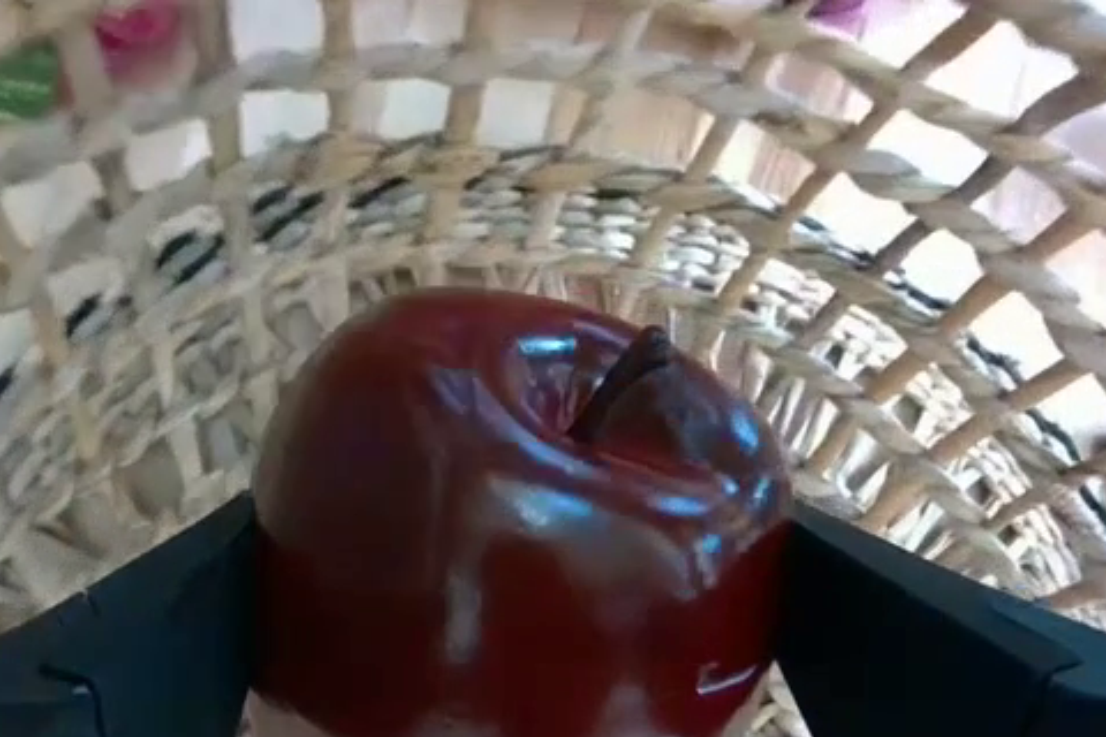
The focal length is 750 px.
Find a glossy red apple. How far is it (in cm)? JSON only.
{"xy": [521, 553], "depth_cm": 7.6}
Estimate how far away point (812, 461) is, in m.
0.211
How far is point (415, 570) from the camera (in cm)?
7.8
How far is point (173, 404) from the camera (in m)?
0.189
